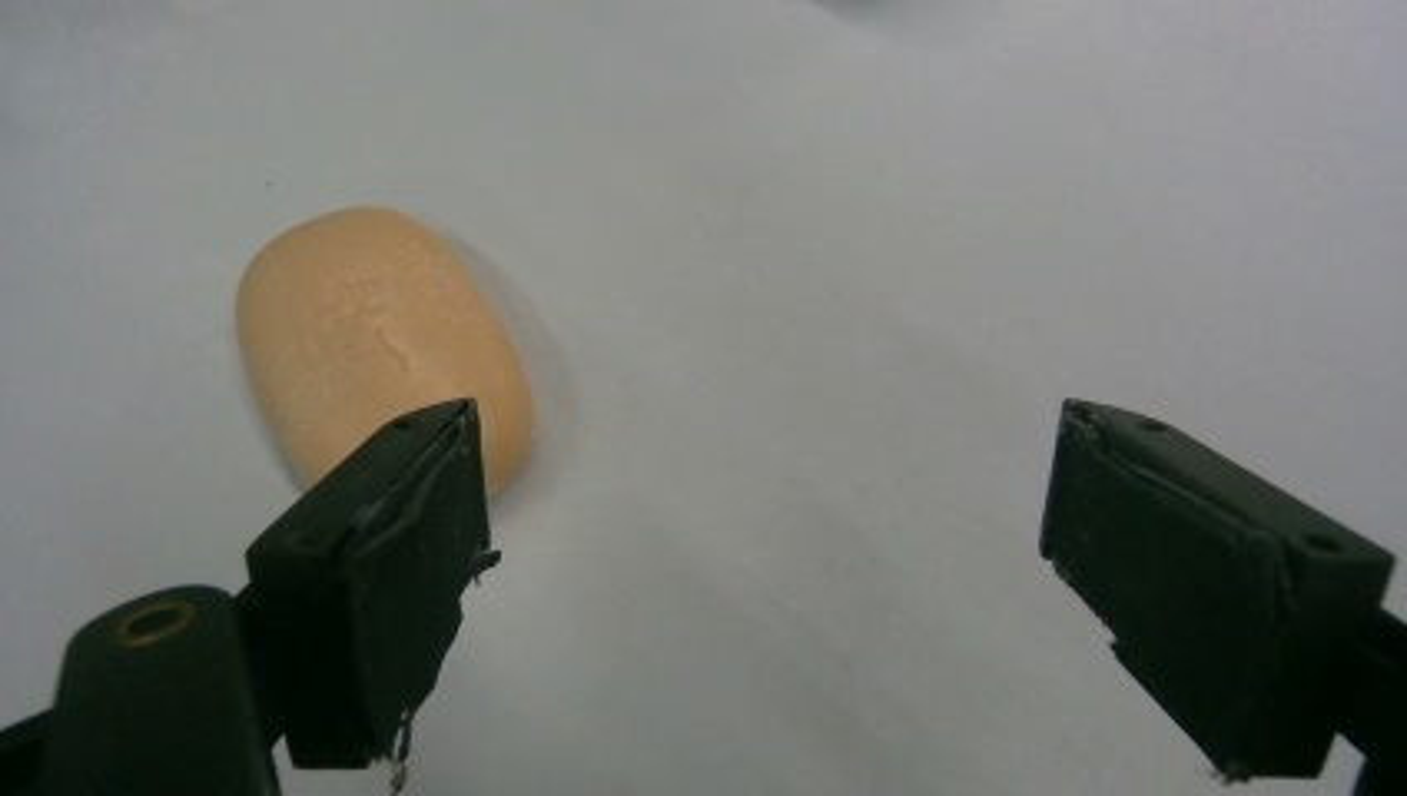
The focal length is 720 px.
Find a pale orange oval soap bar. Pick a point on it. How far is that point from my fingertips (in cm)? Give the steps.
Where the fingertips would meet: pixel (759, 439), depth ≈ 11.2 cm
Pale orange oval soap bar: pixel (373, 336), depth ≈ 16.6 cm
Forward = object depth - fingertip depth = 16.6 - 11.2 = 5.4 cm
Right of the fingertips ≈ -8.4 cm
Down from the fingertips ≈ -2.0 cm
Straight-line distance = sqrt(forward^2 + right^2 + down^2) = sqrt(5.4^2 + (-8.4)^2 + (-2.0)^2) = 10.2 cm
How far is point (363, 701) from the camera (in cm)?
6.5
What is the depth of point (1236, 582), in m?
0.07
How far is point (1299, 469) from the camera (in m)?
0.19
